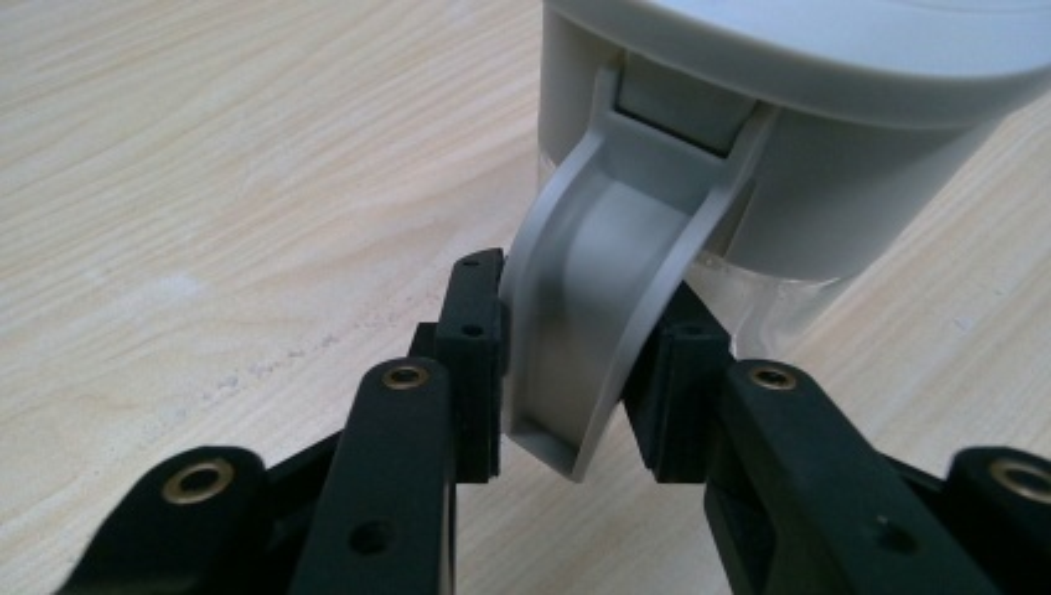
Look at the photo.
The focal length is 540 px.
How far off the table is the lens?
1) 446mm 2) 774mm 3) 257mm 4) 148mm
4) 148mm
